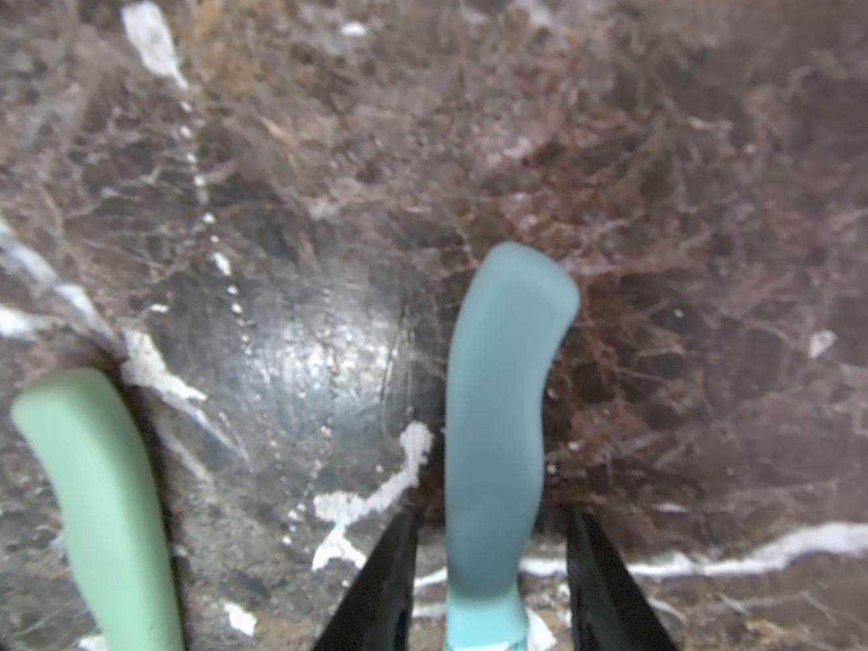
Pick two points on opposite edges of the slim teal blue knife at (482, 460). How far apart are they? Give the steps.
True span ~ 1.9 cm
Edges: (444, 455), (544, 470)
Apparent span = sqrt((544 - 444)**2 + (470 - 455)**2) = 101 px
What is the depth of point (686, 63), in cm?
6.7
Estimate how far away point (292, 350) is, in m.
0.086
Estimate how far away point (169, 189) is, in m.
0.077
